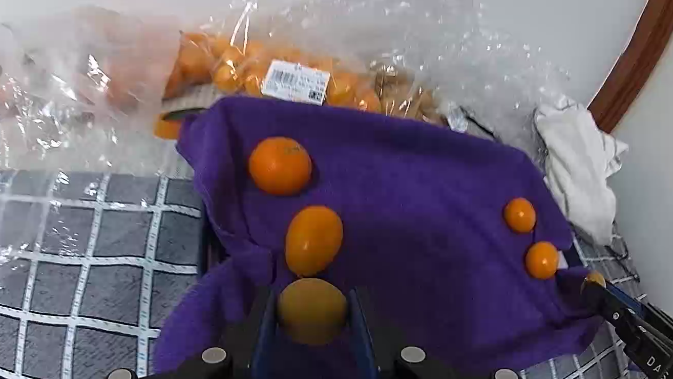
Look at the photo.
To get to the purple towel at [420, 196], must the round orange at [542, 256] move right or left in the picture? Left.
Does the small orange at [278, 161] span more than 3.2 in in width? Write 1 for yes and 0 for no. 0
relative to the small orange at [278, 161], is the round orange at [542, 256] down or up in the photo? Down.
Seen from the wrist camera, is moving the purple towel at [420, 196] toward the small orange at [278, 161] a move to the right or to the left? Left.
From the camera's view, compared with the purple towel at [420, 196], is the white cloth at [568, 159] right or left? Right.
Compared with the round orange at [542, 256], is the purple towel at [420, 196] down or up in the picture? Up.
